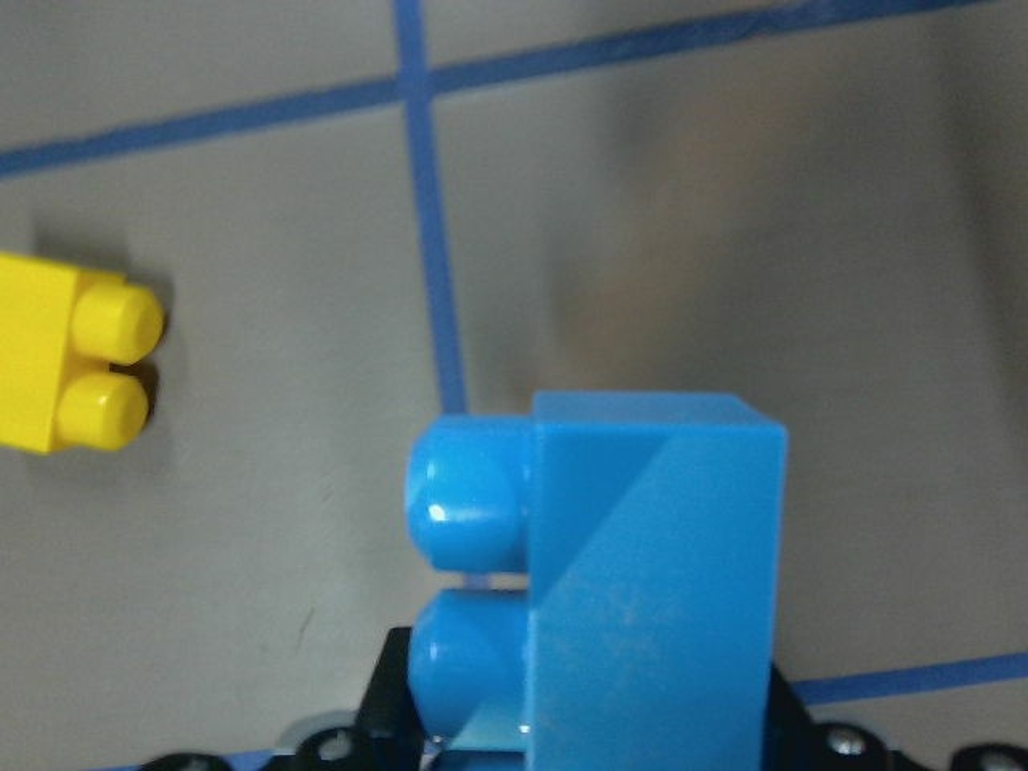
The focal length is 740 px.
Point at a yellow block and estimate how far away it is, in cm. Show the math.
Location: (73, 320)
Edge pixels: (81, 269), (81, 444)
Apparent size = 444 − 269 = 175 px
Actual size ≈ 6.1 cm
Depth = focal length × actual size ÷ apparent size = 740 × 6.1 ÷ 175 = 25.8 cm
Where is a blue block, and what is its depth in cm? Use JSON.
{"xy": [636, 501], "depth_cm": 11.3}
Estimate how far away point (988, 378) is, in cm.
26.7
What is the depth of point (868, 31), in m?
0.26
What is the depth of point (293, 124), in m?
0.27
